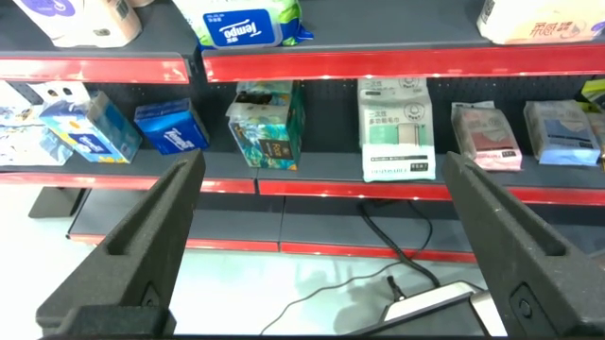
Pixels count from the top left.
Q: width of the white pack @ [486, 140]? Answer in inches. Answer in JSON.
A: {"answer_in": 5.1}
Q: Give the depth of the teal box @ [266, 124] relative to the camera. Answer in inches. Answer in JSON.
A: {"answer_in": 25.8}
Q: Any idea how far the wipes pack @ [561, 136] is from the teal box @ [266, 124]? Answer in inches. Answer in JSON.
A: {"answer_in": 28.6}
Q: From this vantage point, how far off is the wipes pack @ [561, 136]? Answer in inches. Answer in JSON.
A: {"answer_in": 29.9}
